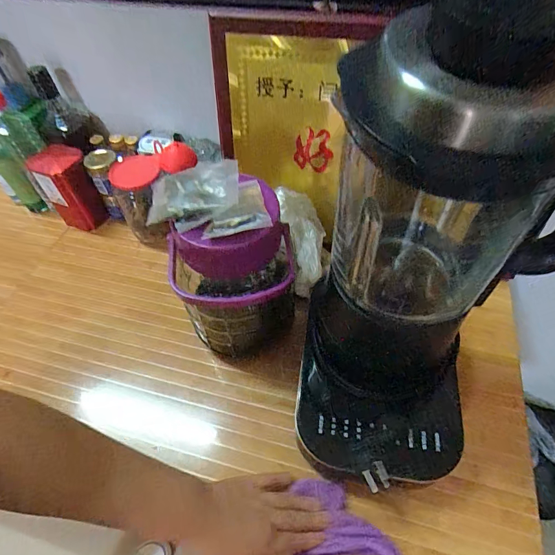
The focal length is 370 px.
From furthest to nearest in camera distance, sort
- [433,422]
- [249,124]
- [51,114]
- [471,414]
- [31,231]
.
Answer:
[31,231] → [51,114] → [249,124] → [471,414] → [433,422]

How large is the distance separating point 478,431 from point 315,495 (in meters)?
0.230

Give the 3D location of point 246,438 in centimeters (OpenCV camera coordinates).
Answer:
(-4.2, 21.5, 49.0)

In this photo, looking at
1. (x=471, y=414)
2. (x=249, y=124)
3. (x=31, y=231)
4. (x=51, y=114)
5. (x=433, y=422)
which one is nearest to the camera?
(x=433, y=422)

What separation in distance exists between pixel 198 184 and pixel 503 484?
496mm

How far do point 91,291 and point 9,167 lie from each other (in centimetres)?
28.2

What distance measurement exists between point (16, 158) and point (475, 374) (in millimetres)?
831

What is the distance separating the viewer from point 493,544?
0.409 metres

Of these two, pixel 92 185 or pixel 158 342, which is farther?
pixel 92 185

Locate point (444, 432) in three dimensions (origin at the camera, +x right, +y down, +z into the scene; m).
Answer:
(0.181, 0.168, 0.399)

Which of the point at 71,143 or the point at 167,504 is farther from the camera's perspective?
the point at 71,143

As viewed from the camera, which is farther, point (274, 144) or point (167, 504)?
point (274, 144)

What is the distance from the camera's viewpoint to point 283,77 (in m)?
0.491

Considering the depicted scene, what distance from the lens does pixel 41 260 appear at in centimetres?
69.4

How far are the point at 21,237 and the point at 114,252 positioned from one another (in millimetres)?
207

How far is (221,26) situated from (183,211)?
0.300 m

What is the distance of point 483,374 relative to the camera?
529 millimetres

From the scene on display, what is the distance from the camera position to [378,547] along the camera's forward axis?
15.48 inches

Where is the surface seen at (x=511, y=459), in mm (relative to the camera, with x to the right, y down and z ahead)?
(293, 228, 459)

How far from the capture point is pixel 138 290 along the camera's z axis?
0.642 metres

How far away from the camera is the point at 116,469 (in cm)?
33.4

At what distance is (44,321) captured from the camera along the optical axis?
0.613m

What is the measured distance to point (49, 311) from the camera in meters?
0.626
